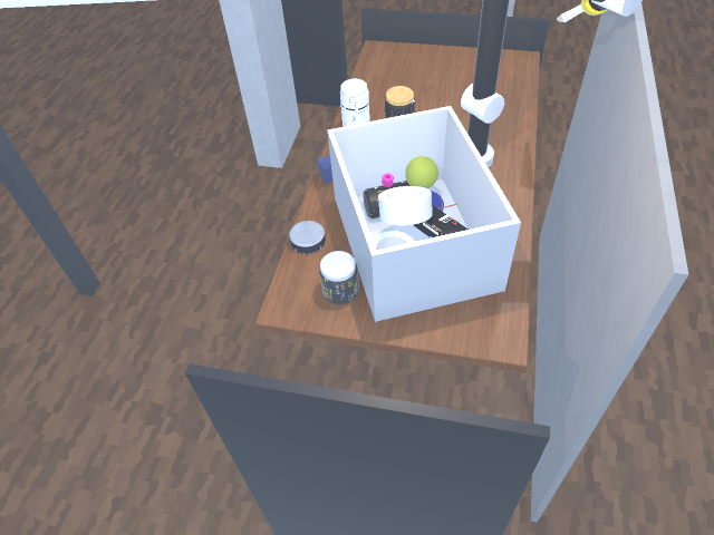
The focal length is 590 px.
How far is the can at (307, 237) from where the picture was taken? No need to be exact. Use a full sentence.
The distance from the camera to the can at (307, 237) is 1.4 metres.
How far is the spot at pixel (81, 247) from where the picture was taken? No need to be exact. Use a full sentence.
The distance from the camera to the spot at pixel (81, 247) is 2.7 metres.
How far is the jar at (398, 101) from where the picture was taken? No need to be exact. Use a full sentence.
The distance from the camera to the jar at (398, 101) is 1.6 metres.
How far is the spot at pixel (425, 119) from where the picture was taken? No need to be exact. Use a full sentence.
The distance from the camera to the spot at pixel (425, 119) is 1.4 metres.
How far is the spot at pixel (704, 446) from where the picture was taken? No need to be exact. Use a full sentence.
The distance from the camera to the spot at pixel (704, 446) is 2.0 metres.
